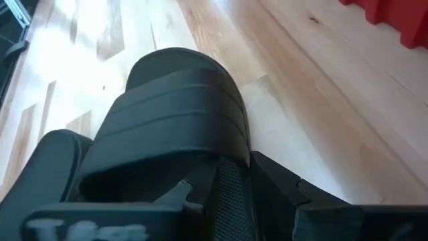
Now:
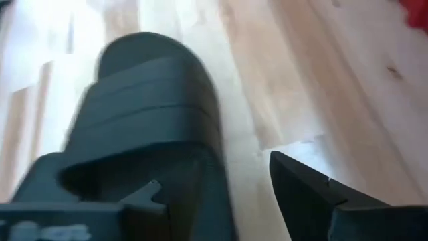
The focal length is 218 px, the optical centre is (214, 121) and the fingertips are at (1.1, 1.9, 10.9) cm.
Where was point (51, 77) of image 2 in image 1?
[53, 94]
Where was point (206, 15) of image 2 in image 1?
[173, 19]
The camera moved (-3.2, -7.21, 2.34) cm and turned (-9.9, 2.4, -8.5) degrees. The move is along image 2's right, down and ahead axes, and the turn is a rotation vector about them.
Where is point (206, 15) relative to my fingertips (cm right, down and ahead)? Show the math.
In image 1: (173, 19)
Lens distortion: small
Without the rotation = (173, 19) rotated by (9.9, -2.4, 8.5) degrees = (179, -39)
Shift in y = -39 - 15 = -54 px
Pixels from centre = -39 - 121 = -160 px
Depth = (focal length * move down - pixels from centre * move ahead) / shift = (218 * (-7.21) - (-160) * 2.34) / (-54) = (-1571.78 - (-374.4)) / (-54) = -1197.38 / (-54) = 22.2 cm
Right of the camera = (x - centre x) * depth / focal length = (206 - 214) * 22.2 / 218 = -0.8 cm
Down from the camera = (y - centre y) * depth / focal length = (15 - 121) * 22.2 / 218 = -10.8 cm
From the fingertips = (right, down, depth) - fingertips = (-0.8, -10.8, 22.2) - (1.1, 1.9, 10.9) = (-1.9, -12.7, 11.3) cm
If I closed now, would that point be between the fingertips? no
